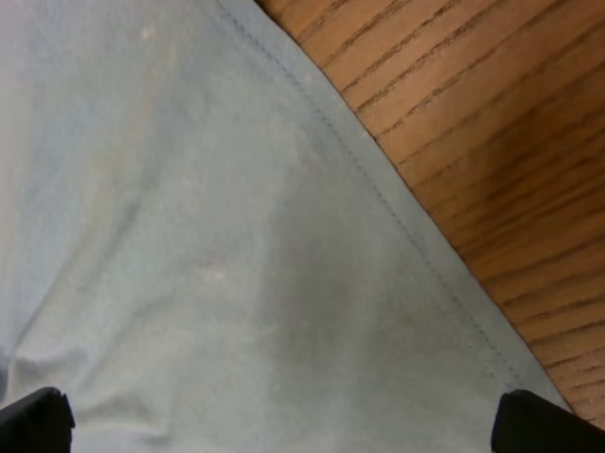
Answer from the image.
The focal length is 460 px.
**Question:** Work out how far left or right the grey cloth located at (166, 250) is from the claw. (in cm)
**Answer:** left: 5.0 centimeters

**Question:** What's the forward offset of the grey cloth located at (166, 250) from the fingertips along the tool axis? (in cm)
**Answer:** 10.4 centimeters

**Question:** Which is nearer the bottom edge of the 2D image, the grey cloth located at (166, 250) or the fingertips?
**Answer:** the fingertips

